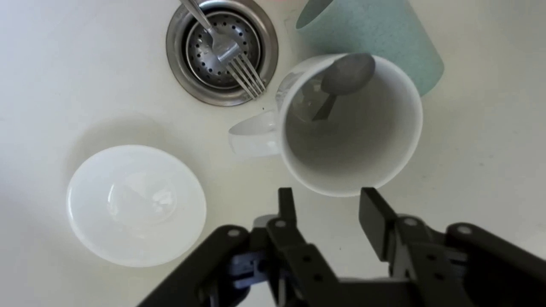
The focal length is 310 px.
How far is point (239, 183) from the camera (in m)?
0.36
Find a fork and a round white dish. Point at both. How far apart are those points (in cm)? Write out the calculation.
Fork: at (226, 49), depth ≈ 32.7 cm
Round white dish: at (136, 209), depth ≈ 34.8 cm
Gap across the image ≈ 19.9 cm
Depth gap = 34.8 - 32.7 = 2.1 cm
Straight-line distance = sqrt(gap across the image^2 + depth gap^2) = sqrt(19.9^2 + 2.1^2) = 20.0 cm
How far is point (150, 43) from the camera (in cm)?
32.0
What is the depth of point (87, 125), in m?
0.33
